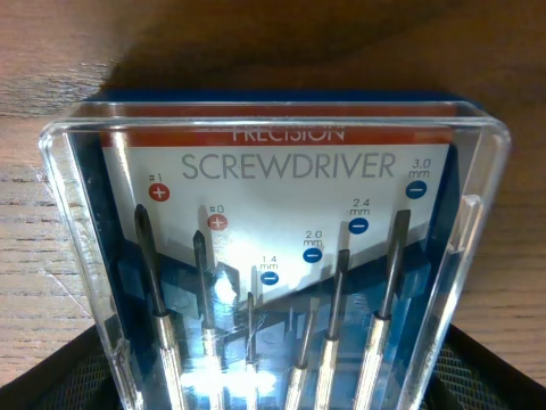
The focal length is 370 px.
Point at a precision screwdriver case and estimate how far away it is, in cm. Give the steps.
Location: (273, 212)
Endpoints: (74, 251), (473, 251)
Size in the image = 473 - 74 = 399 px
Physical size ≈ 7.8 cm
Distance = focal length * physical size / size in the image = 370 * 7.8 / 399 = 7.2 cm
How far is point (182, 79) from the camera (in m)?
0.07
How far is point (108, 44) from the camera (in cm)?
6.4
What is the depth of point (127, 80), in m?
0.07
